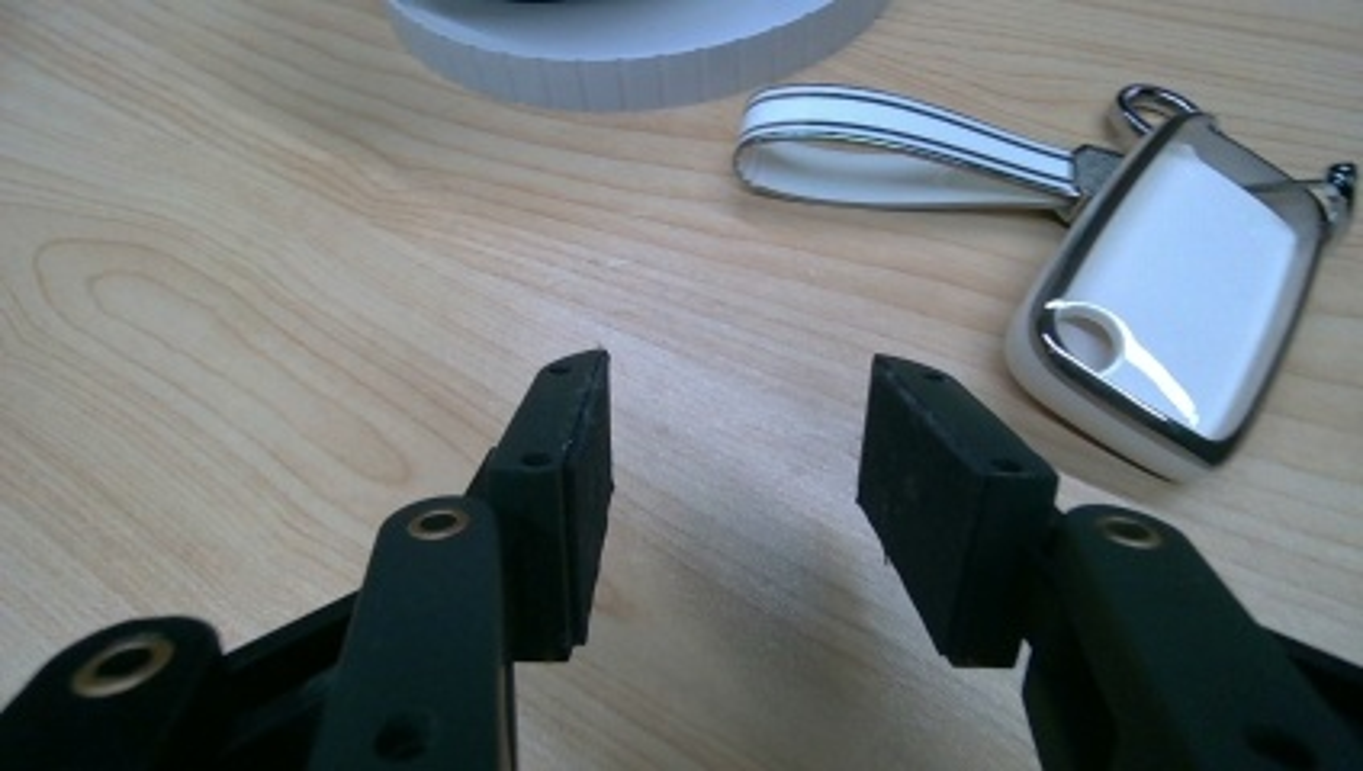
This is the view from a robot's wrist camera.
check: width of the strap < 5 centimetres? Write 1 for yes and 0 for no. 1
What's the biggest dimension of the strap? 7.2 centimetres
